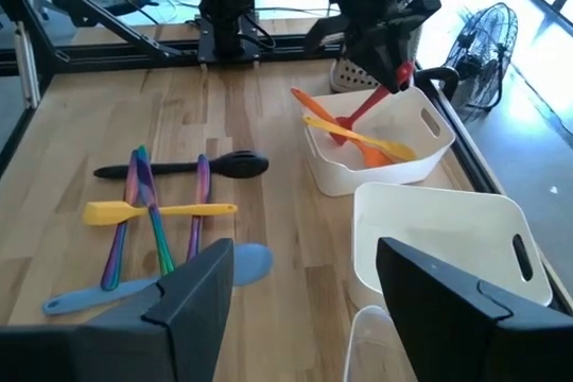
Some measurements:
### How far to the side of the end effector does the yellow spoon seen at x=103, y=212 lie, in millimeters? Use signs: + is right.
-244

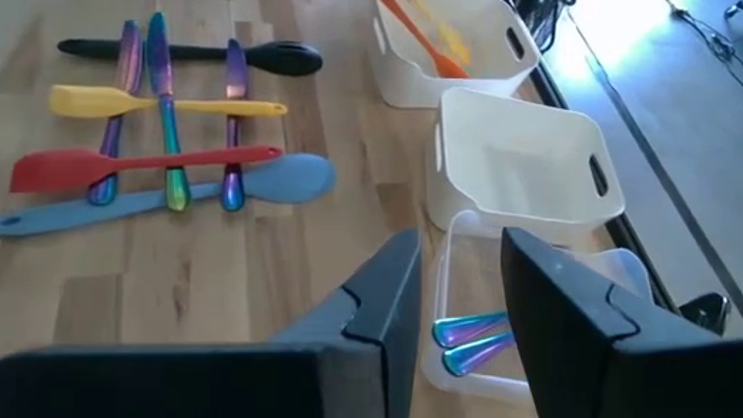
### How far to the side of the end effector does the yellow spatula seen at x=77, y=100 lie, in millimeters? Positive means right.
-322

